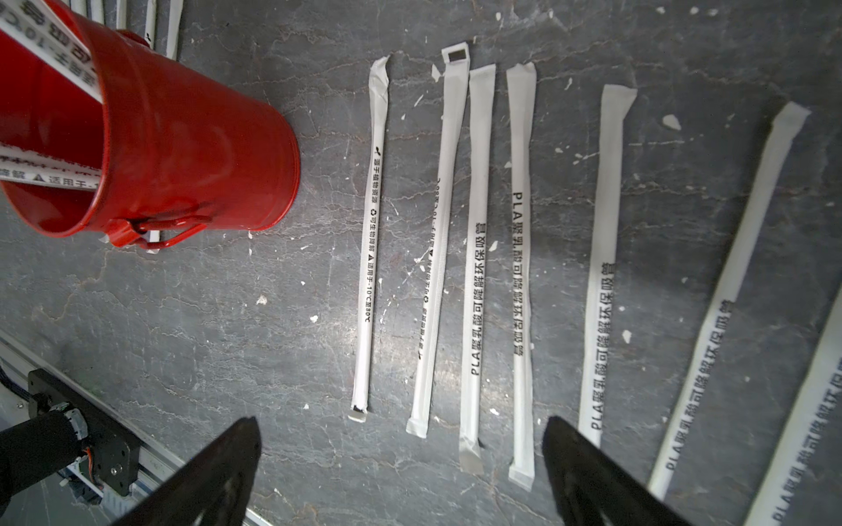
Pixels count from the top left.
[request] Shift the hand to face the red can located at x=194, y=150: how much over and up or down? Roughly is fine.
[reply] Move 11 centimeters to the left and 7 centimeters up to align with the red can located at x=194, y=150.
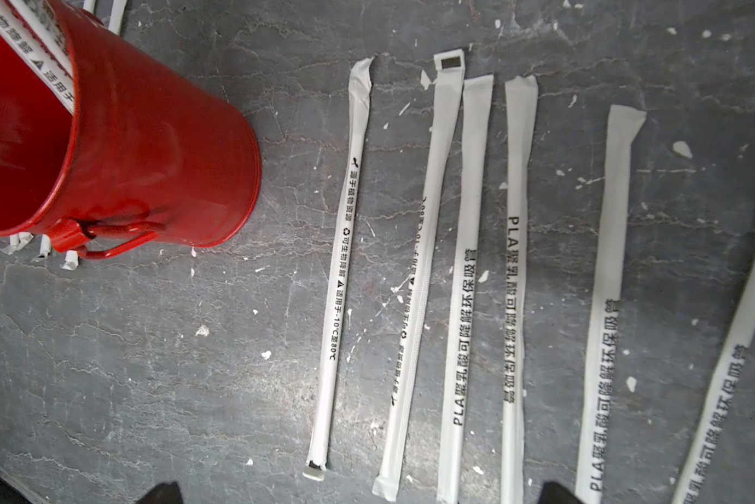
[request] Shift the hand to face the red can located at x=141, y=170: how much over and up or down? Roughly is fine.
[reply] Move 10 centimeters to the left and 6 centimeters up to align with the red can located at x=141, y=170.
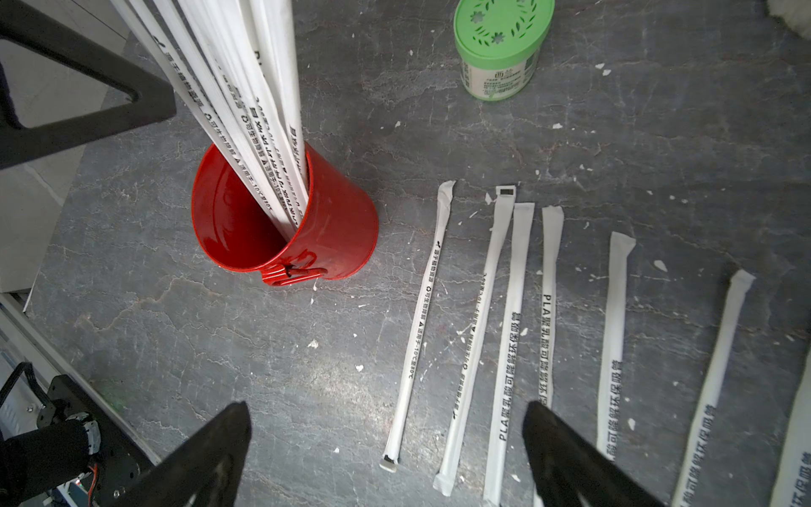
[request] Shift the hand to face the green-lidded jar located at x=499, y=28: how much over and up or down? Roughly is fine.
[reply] Move 8 centimeters to the right and 13 centimeters up to align with the green-lidded jar located at x=499, y=28.
